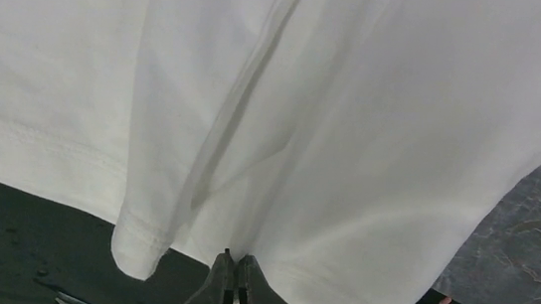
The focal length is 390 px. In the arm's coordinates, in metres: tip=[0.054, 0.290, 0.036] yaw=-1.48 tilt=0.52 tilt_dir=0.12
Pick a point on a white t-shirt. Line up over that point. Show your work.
White t-shirt: pixel (327, 123)
Where the gripper would land: (238, 247)
Error right in the picture: about 0.034 m
Error up in the picture: about 0.050 m
Picture right, in the arm's axes = (cos(yaw), sin(yaw)) = (cos(-1.48), sin(-1.48)) = (0.091, -0.996)
Picture up, in the arm's axes = (-sin(yaw), cos(yaw)) = (0.996, 0.091)
Move = error right * picture right + error up * picture up = 0.034 * (0.091, -0.996) + 0.050 * (0.996, 0.091) = (0.053, -0.029) m
New position = tip + move = (0.054, 0.290) + (0.053, -0.029) = (0.107, 0.261) m
Distance to move = sqrt(0.053^2 + (-0.029)^2) = 0.060 m
Lined up before the move (within 0.02 m)? 0.060 >= 0.02, so no
